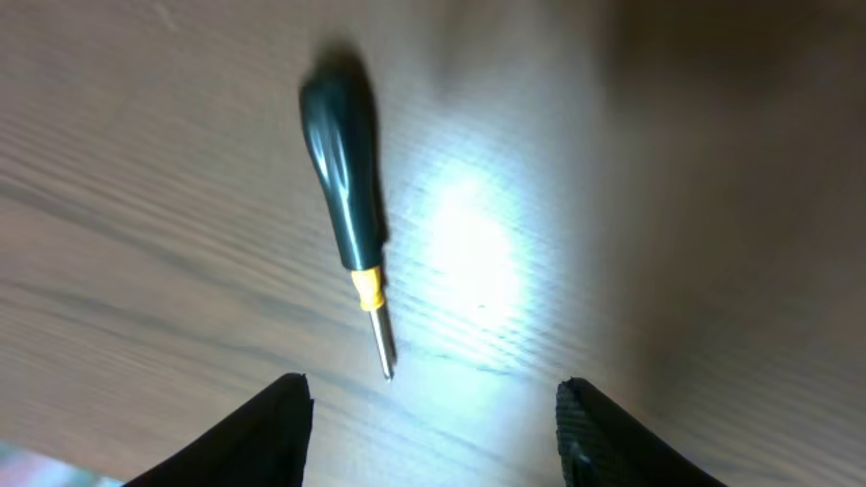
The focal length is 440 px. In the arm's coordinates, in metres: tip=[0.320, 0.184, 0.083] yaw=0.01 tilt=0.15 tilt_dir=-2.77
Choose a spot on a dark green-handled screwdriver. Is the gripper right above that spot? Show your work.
Dark green-handled screwdriver: pixel (338, 114)
Going straight down, the gripper lands at: (467, 216)
Offset right in the image ≈ -0.043 m
Offset up in the image ≈ 0.042 m
Image right, in the arm's axes = (cos(yaw), sin(yaw)) = (cos(0.01), sin(0.01)) = (1.000, 0.010)
Image up, in the arm's axes = (-sin(yaw), cos(yaw)) = (-0.010, 1.000)
Move = offset right * image right + offset up * image up = -0.043 * (1.000, 0.010) + 0.042 * (-0.010, 1.000) = (-0.043, 0.042) m
Goal = tip + move = (0.320, 0.184) + (-0.043, 0.042) = (0.277, 0.226) m
Length of the move = sqrt((-0.043)^2 + 0.042^2) = 0.060 m
Lined up (within 0.02 m)? 0.060 >= 0.02, so no
